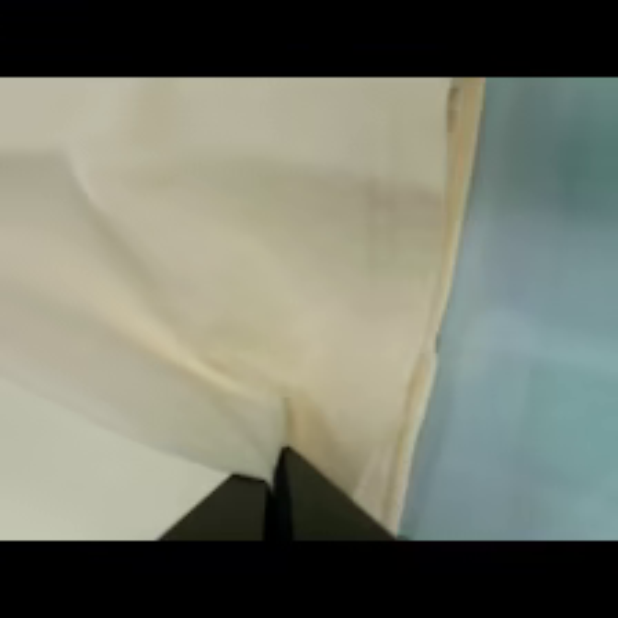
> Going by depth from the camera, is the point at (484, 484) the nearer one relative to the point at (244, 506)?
no
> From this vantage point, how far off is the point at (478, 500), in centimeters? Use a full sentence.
The range from the camera to the point at (478, 500) is 21.0 centimetres.
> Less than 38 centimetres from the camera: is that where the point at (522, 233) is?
yes
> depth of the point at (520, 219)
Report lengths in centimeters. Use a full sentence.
From the viewpoint of this photo, the point at (520, 219) is 16.7 centimetres away.
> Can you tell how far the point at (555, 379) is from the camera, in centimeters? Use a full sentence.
The distance between the lens and the point at (555, 379) is 17.8 centimetres.
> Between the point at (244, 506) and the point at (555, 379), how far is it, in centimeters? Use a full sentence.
As the crow flies, the point at (555, 379) to the point at (244, 506) is 9.6 centimetres.
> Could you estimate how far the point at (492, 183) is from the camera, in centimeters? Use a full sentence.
The point at (492, 183) appears at a camera distance of 16.8 centimetres.
